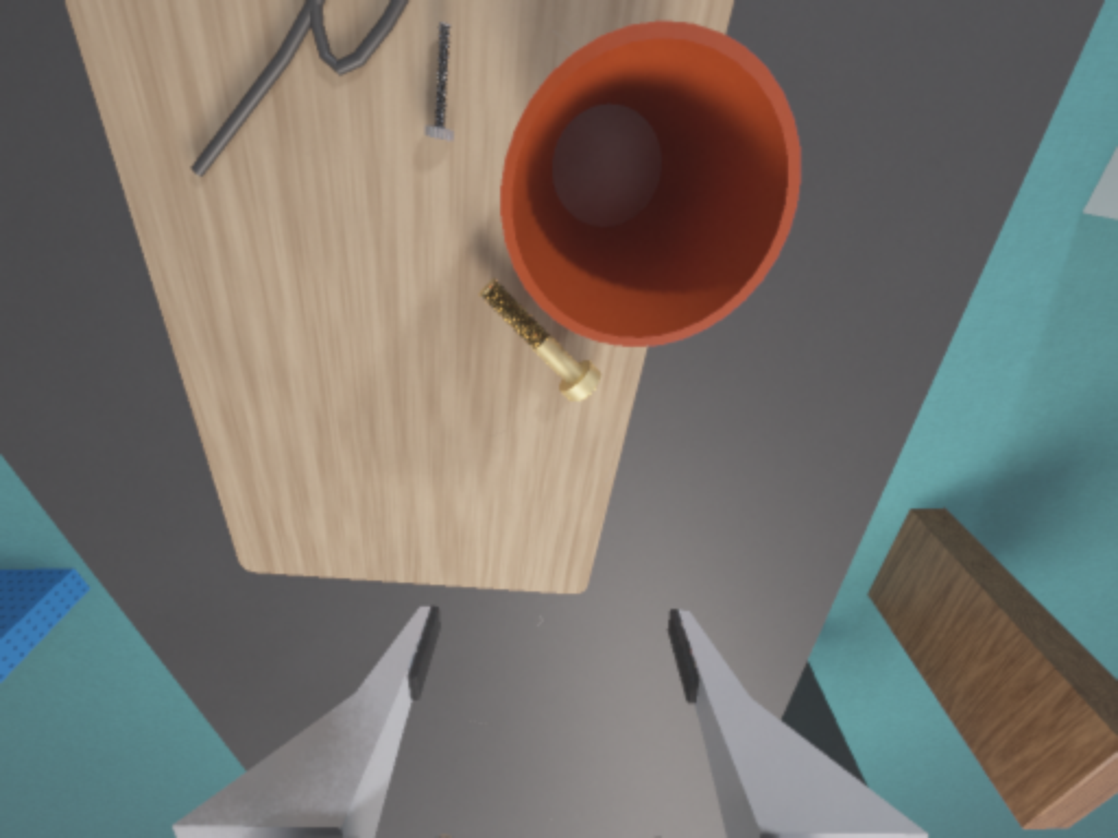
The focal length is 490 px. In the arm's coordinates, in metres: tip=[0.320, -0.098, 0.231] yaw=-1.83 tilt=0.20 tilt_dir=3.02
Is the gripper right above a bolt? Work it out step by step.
Bolt: pixel (542, 343)
Spot straight below the gripper: (550, 378)
Gap right in the picture ≈ -0.004 m
Gap up in the picture ≈ 0.029 m
Picture right, in the arm's axes = (cos(yaw), sin(yaw)) = (cos(-1.83), sin(-1.83)) = (-0.256, -0.967)
Picture up, in the arm's axes = (-sin(yaw), cos(yaw)) = (0.967, -0.256)
Move = gap right * picture right + gap up * picture up = -0.004 * (-0.256, -0.967) + 0.029 * (0.967, -0.256) = (0.029, -0.004) m
Target = tip + move = (0.320, -0.098) + (0.029, -0.004) = (0.349, -0.102) m
Length of the move = sqrt(0.029^2 + (-0.004)^2) = 0.029 m
Lined up (within 0.02 m)? 0.029 >= 0.02, so no
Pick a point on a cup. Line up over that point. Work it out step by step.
Cup: pixel (649, 184)
Spot straight below the gripper: (550, 378)
Gap right in the picture ≈ 0.044 m
Gap up in the picture ≈ 0.101 m
Picture right, in the arm's axes = (cos(yaw), sin(yaw)) = (cos(-1.83), sin(-1.83)) = (-0.256, -0.967)
Picture up, in the arm's axes = (-sin(yaw), cos(yaw)) = (0.967, -0.256)
Move = gap right * picture right + gap up * picture up = 0.044 * (-0.256, -0.967) + 0.101 * (0.967, -0.256) = (0.086, -0.068) m
Target = tip + move = (0.320, -0.098) + (0.086, -0.068) = (0.406, -0.166) m
Length of the move = sqrt(0.086^2 + (-0.068)^2) = 0.110 m
Already lined up (within 0.02 m)? 0.110 >= 0.02, so no
